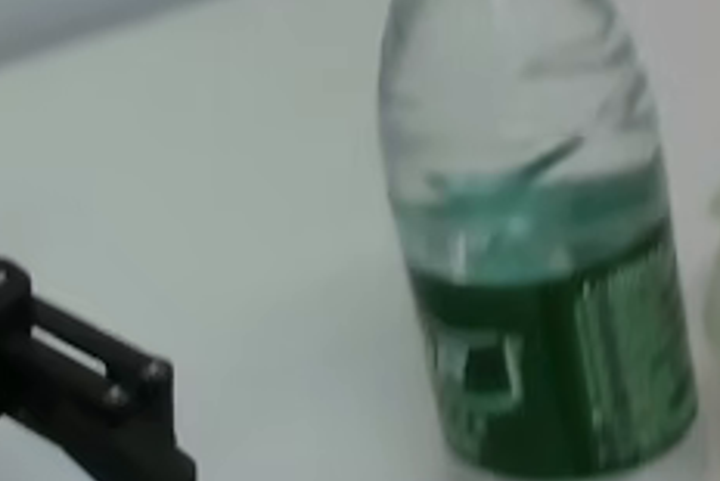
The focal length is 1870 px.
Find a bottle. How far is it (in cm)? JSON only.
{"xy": [526, 187], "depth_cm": 39.1}
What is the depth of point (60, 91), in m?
0.81
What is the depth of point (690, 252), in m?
0.56
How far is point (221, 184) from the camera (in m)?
0.68
